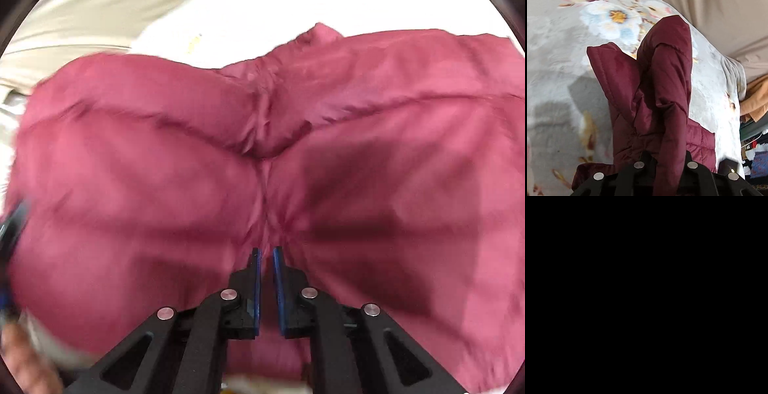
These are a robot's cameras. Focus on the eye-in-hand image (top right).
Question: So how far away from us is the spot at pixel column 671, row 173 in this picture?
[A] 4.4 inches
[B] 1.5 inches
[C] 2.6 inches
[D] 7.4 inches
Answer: [C] 2.6 inches

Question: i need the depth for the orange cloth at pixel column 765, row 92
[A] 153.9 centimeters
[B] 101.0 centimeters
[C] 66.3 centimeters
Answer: [C] 66.3 centimeters

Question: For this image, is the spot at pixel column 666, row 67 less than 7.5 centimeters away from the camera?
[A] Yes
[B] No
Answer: [B] No

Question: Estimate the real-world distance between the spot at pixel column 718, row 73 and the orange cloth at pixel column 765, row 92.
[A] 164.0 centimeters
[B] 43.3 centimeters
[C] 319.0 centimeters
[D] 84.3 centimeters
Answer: [B] 43.3 centimeters

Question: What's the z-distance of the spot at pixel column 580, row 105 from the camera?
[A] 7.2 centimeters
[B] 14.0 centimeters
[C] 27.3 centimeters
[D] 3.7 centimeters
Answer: [C] 27.3 centimeters

